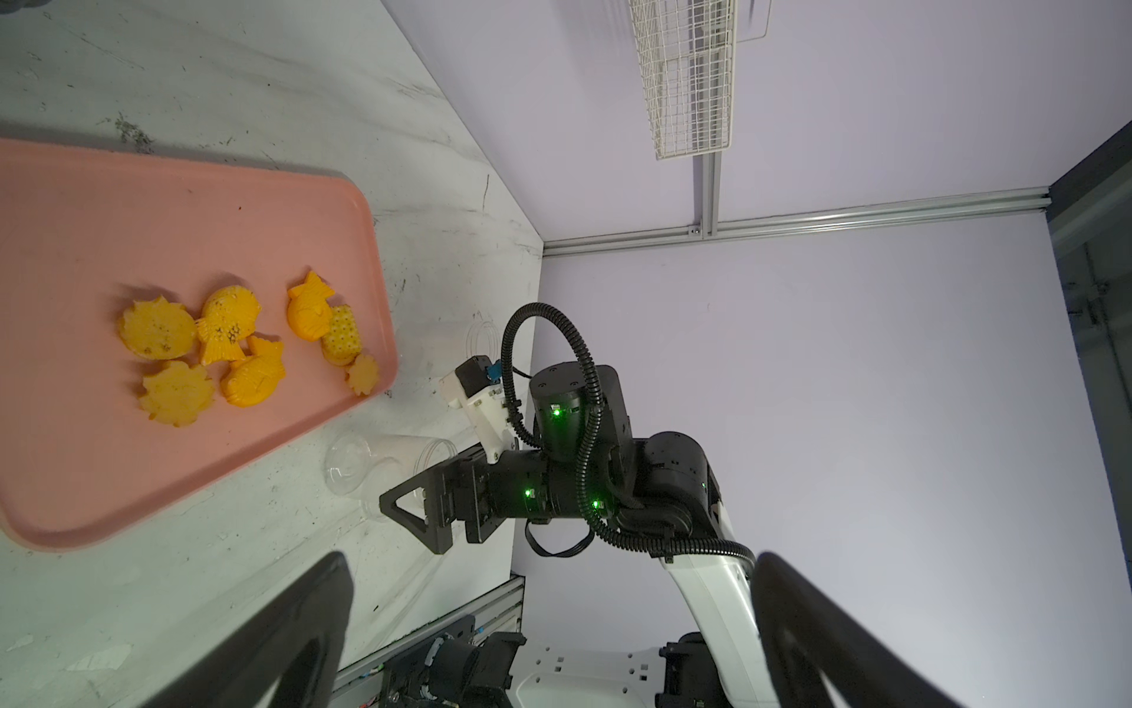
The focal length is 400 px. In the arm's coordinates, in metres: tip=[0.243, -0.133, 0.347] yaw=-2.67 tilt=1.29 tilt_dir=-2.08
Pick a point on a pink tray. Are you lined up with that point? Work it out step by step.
Pink tray: at (92, 214)
Spot straight below the gripper: left of the image
Gap right in the image: about 0.036 m
Gap up in the image: about 0.146 m
Image right, in the arm's axes = (cos(yaw), sin(yaw)) = (cos(-2.67), sin(-2.67)) = (-0.891, -0.454)
Image up, in the arm's axes = (-sin(yaw), cos(yaw)) = (0.454, -0.891)
Move = gap right * image right + gap up * image up = 0.036 * (-0.891, -0.454) + 0.146 * (0.454, -0.891) = (0.034, -0.146) m
Goal = tip + move = (0.243, -0.133) + (0.034, -0.146) = (0.277, -0.279) m
Distance to move = sqrt(0.034^2 + (-0.146)^2) = 0.150 m
Lined up (within 0.02 m)? 0.150 >= 0.02, so no
